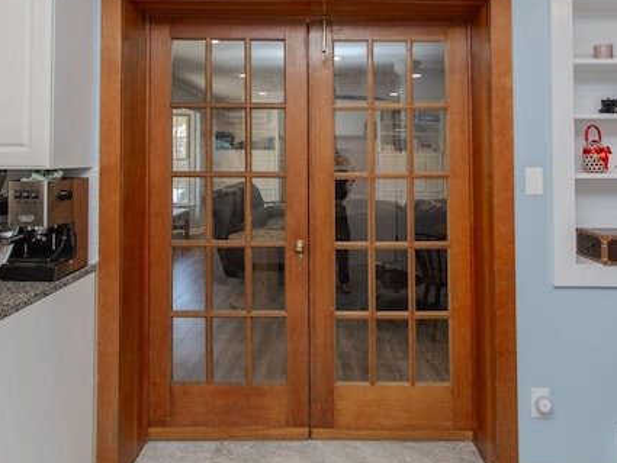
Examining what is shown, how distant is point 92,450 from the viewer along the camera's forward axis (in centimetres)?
210

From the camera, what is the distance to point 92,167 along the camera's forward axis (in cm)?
210

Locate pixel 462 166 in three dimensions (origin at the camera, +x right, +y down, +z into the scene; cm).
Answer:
(77, -33, 244)

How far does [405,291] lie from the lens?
2.50 m

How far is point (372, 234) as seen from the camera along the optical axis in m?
2.47

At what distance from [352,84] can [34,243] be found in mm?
1637

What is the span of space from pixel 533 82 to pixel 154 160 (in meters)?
1.83

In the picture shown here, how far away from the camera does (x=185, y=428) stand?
2.45 metres

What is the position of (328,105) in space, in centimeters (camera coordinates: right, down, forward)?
(10, -65, 243)

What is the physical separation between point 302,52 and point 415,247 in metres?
1.15

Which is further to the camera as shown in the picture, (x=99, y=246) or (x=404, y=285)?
(x=404, y=285)

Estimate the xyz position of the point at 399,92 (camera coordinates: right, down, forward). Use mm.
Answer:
(465, -714, 2440)

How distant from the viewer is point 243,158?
8.00ft

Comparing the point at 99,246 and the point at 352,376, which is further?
the point at 352,376

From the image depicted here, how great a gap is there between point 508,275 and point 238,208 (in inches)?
51.8

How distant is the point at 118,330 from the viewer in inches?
83.4

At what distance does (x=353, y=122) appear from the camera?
8.04ft

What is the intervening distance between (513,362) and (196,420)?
1546 millimetres

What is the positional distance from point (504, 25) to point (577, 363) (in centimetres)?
154

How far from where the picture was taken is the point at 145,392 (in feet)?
7.93

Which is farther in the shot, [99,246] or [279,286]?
[279,286]
